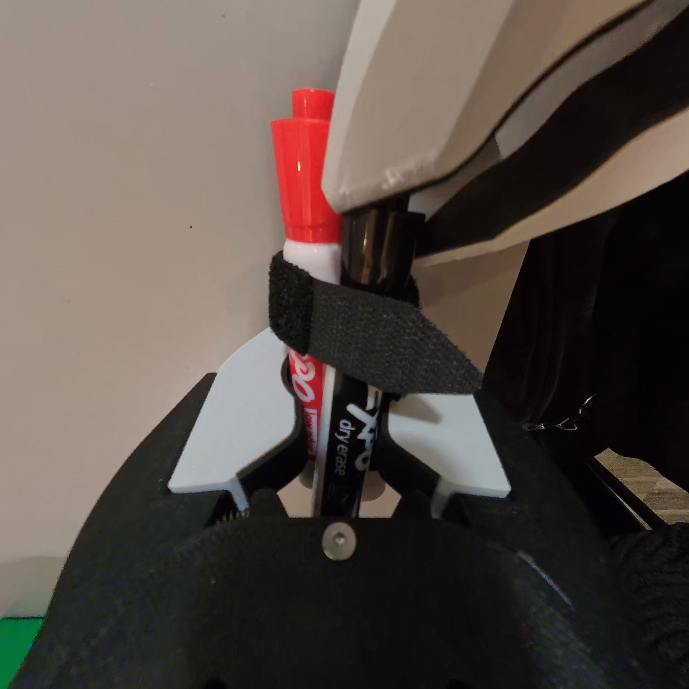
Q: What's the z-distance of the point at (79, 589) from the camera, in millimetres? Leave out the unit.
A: 48
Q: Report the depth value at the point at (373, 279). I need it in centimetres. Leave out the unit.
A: 6.1
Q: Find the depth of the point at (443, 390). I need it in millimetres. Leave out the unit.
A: 59
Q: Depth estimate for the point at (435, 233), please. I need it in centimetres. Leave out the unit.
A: 6.8
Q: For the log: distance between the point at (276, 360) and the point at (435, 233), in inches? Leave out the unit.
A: 2.5
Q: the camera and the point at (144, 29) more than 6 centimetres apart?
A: Yes
